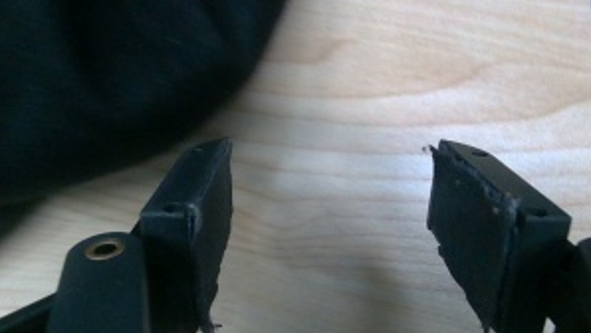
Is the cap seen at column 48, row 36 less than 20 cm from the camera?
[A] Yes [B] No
[A] Yes
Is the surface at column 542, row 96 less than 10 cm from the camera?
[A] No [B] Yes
[A] No
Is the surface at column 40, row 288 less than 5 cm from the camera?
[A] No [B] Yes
[A] No
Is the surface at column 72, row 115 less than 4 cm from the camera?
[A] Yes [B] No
[B] No
